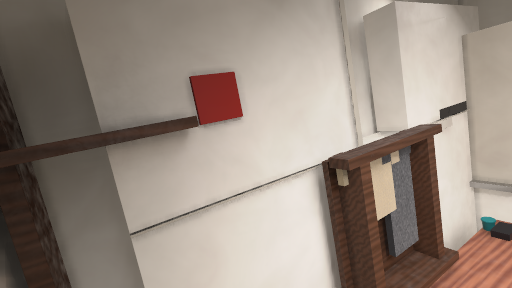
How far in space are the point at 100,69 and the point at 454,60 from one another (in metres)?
2.576

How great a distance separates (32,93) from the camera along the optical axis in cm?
102.4

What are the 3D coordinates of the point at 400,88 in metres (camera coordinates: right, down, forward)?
(1.028, -0.395, 1.808)

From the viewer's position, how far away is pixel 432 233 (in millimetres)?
1530

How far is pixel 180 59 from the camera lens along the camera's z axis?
3.335 ft

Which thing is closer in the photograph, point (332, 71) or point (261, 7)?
point (261, 7)

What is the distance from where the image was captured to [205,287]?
1094mm

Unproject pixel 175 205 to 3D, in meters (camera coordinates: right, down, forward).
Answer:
(-0.324, 0.247, 1.022)

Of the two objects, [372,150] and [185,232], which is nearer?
[185,232]

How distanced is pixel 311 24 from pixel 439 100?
138.4 cm

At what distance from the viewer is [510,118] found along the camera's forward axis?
6.702ft

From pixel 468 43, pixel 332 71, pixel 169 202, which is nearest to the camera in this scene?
pixel 169 202

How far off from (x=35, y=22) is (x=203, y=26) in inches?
26.34

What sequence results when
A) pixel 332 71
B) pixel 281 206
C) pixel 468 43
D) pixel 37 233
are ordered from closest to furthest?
pixel 37 233
pixel 281 206
pixel 332 71
pixel 468 43

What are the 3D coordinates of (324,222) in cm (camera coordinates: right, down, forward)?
(38.7, 44.3, 143.5)

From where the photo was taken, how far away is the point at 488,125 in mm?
2171

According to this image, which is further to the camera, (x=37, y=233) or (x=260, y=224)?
(x=260, y=224)

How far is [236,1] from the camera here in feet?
3.711

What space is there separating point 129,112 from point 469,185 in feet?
9.346

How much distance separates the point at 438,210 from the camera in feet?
4.959

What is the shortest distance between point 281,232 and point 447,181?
1704 mm

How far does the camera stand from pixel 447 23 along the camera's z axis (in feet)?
6.763

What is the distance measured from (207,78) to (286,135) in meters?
0.483
